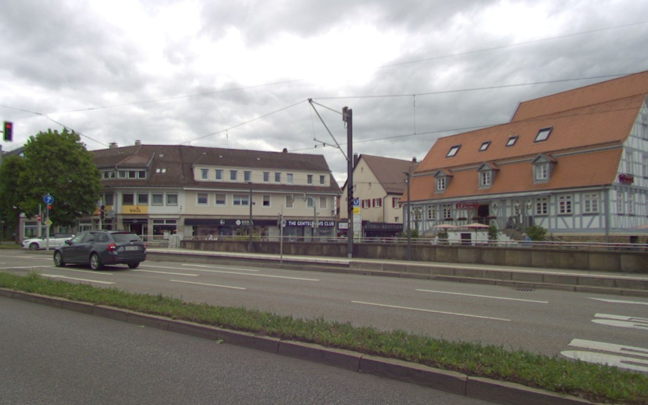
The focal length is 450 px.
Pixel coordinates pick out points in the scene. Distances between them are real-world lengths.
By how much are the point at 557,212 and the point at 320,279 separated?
24858mm

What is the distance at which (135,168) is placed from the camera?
1979 inches

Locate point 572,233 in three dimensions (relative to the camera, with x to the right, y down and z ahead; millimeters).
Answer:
(17177, 2141, 32775)

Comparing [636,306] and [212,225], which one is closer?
[636,306]

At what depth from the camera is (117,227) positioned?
161 feet

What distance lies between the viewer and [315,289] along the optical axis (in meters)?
12.1

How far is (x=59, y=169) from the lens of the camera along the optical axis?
40.5 meters

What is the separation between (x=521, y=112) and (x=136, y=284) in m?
54.1

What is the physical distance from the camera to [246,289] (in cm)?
1174

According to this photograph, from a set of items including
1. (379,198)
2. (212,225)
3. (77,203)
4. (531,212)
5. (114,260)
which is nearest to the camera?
(114,260)

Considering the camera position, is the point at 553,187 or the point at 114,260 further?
the point at 553,187

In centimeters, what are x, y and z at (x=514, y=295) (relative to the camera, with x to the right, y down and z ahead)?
(483, 232, 1187)

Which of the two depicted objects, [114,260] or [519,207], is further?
[519,207]

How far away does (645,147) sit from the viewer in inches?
1360

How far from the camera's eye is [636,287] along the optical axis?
14.7 m

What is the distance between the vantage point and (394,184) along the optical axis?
6739 cm

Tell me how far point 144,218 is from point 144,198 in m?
2.27

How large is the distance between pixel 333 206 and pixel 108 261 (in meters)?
44.0

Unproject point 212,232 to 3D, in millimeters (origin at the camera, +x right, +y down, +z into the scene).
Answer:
(-13557, 3535, 53493)

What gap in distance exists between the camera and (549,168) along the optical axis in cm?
3459

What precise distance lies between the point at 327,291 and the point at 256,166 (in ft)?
152

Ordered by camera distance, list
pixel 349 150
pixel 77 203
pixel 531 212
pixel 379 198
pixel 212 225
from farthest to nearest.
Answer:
pixel 379 198 > pixel 212 225 > pixel 77 203 > pixel 531 212 > pixel 349 150

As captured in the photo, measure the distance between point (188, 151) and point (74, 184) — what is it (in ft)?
47.6
